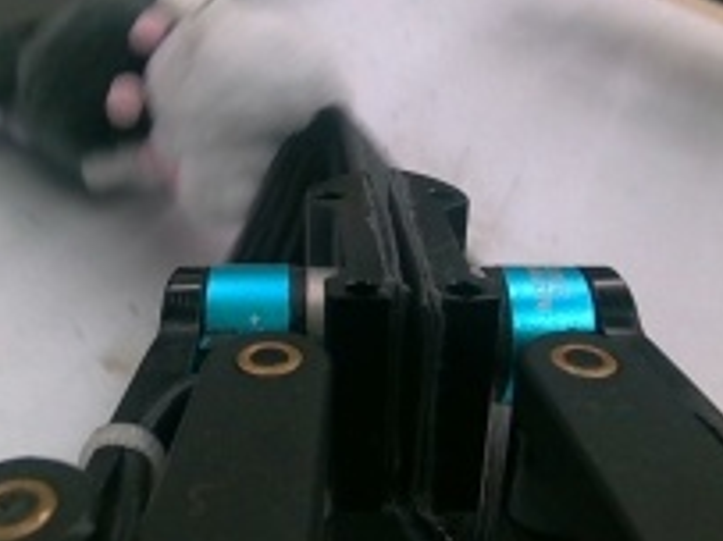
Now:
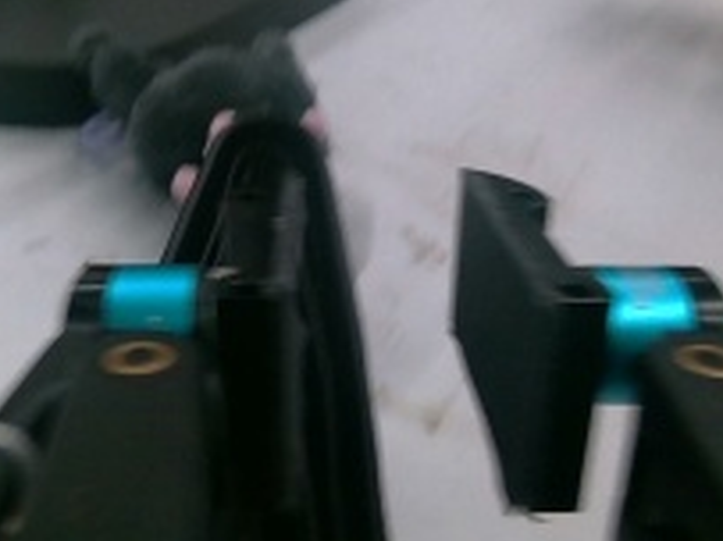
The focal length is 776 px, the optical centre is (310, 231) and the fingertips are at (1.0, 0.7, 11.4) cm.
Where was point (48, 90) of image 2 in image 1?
out of view
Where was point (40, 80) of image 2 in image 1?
out of view
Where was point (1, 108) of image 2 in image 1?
out of view
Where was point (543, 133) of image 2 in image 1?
[472, 144]
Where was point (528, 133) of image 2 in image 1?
[458, 143]
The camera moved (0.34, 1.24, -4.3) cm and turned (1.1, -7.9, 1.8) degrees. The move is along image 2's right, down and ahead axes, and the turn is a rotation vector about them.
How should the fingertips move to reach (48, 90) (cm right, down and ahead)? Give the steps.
Same point in image 1: out of view, so can't triangulate
Depth by eye ≈ 29.5 cm
Right of the camera = (x - centre x) * depth / focal length = (48 - 310) * 29.5 / 776 = -10.0 cm
Down from the camera = (y - centre y) * depth / focal length = (90 - 231) * 29.5 / 776 = -5.4 cm
Offset = (right, down, depth) - fingertips = (-10.0, -5.4, 29.5) - (1.0, 0.7, 11.4) = (-11.0, -6.1, 18.1) cm
Between the fingers? no
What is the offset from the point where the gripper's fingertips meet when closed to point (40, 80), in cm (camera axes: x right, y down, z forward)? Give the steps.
Same point in image 1: out of view, so can't triangulate
Depth by eye ≈ 29.1 cm
Right of the camera = (x - centre x) * depth / focal length = (40 - 310) * 29.1 / 776 = -10.1 cm
Down from the camera = (y - centre y) * depth / focal length = (80 - 231) * 29.1 / 776 = -5.7 cm
Offset = (right, down, depth) - fingertips = (-10.1, -5.7, 29.1) - (1.0, 0.7, 11.4) = (-11.1, -6.4, 17.7) cm
Between the fingers? no
